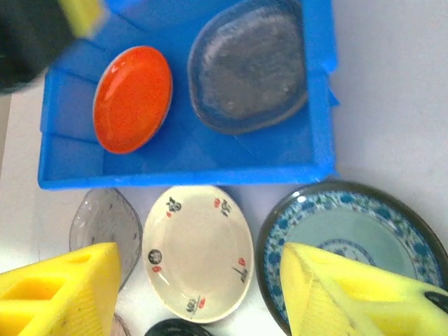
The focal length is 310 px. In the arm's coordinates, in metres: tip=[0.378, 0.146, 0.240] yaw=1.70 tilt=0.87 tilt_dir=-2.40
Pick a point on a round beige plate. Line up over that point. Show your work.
Round beige plate: at (196, 240)
Where the gripper would land: (340, 229)
Error right in the image ≈ -0.156 m
Error up in the image ≈ -0.016 m
Image right, in the arm's axes = (cos(yaw), sin(yaw)) = (cos(1.70), sin(1.70)) = (-0.129, 0.992)
Image up, in the arm's axes = (-sin(yaw), cos(yaw)) = (-0.992, -0.129)
Move = error right × image right + error up × image up = -0.156 × (-0.129, 0.992) + (-0.016) × (-0.992, -0.129) = (0.036, -0.153) m
Goal = tip + move = (0.378, 0.146) + (0.036, -0.153) = (0.414, -0.007) m
Length of the move = √(0.036² + (-0.153)²) = 0.157 m
Lined up to begin with (within 0.02 m)? 0.157 ≥ 0.02, so no
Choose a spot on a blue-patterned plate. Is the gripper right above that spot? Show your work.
Blue-patterned plate: at (355, 222)
Where the gripper would land: (340, 229)
Error right in the image ≈ 0.013 m
Error up in the image ≈ 0.006 m
Image right, in the arm's axes = (cos(yaw), sin(yaw)) = (cos(1.70), sin(1.70)) = (-0.129, 0.992)
Image up, in the arm's axes = (-sin(yaw), cos(yaw)) = (-0.992, -0.129)
Move = error right × image right + error up × image up = 0.013 × (-0.129, 0.992) + 0.006 × (-0.992, -0.129) = (-0.008, 0.012) m
Goal = tip + move = (0.378, 0.146) + (-0.008, 0.012) = (0.370, 0.158) m
Length of the move = √((-0.008)² + 0.012²) = 0.014 m
Lined up (within 0.02 m)? 0.014 < 0.02, so yes
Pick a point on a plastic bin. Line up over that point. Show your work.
Plastic bin: at (160, 7)
Where the gripper would land: (340, 229)
Error right in the image ≈ -0.180 m
Error up in the image ≈ 0.269 m
Image right, in the arm's axes = (cos(yaw), sin(yaw)) = (cos(1.70), sin(1.70)) = (-0.129, 0.992)
Image up, in the arm's axes = (-sin(yaw), cos(yaw)) = (-0.992, -0.129)
Move = error right × image right + error up × image up = -0.180 × (-0.129, 0.992) + 0.269 × (-0.992, -0.129) = (-0.244, -0.213) m
Goal = tip + move = (0.378, 0.146) + (-0.244, -0.213) = (0.134, -0.067) m
Length of the move = √((-0.244)² + (-0.213)²) = 0.324 m
Lined up to begin with (within 0.02 m)? 0.324 ≥ 0.02, so no
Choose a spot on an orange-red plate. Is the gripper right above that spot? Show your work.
Orange-red plate: at (132, 99)
Where the gripper would land: (340, 229)
Error right in the image ≈ -0.253 m
Error up in the image ≈ 0.171 m
Image right, in the arm's axes = (cos(yaw), sin(yaw)) = (cos(1.70), sin(1.70)) = (-0.129, 0.992)
Image up, in the arm's axes = (-sin(yaw), cos(yaw)) = (-0.992, -0.129)
Move = error right × image right + error up × image up = -0.253 × (-0.129, 0.992) + 0.171 × (-0.992, -0.129) = (-0.137, -0.273) m
Goal = tip + move = (0.378, 0.146) + (-0.137, -0.273) = (0.241, -0.127) m
Length of the move = √((-0.137)² + (-0.273)²) = 0.305 m
Lined up (within 0.02 m)? 0.305 ≥ 0.02, so no
